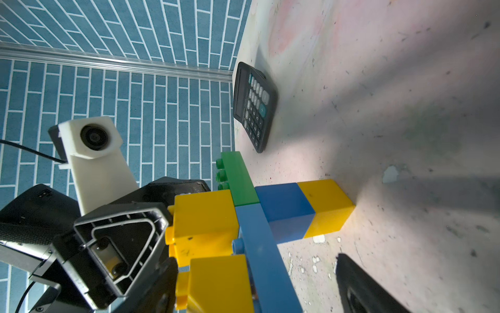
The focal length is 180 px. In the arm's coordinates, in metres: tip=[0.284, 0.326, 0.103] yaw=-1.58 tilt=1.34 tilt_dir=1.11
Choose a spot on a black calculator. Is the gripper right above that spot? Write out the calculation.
Black calculator: at (254, 106)
Where the gripper would land: (253, 262)
Gap right in the picture ~ -0.234 m
Gap up in the picture ~ 0.146 m
Picture right, in the arm's axes = (cos(yaw), sin(yaw)) = (cos(-1.58), sin(-1.58)) = (-0.009, -1.000)
Picture up, in the arm's axes = (-sin(yaw), cos(yaw)) = (1.000, -0.009)
Move = gap right * picture right + gap up * picture up = -0.234 * (-0.009, -1.000) + 0.146 * (1.000, -0.009) = (0.148, 0.233) m
Goal = tip + move = (0.284, 0.326) + (0.148, 0.233) = (0.432, 0.559) m
Length of the move = sqrt(0.148**2 + 0.233**2) = 0.276 m
Lined up (within 0.02 m)? 0.276 >= 0.02, so no
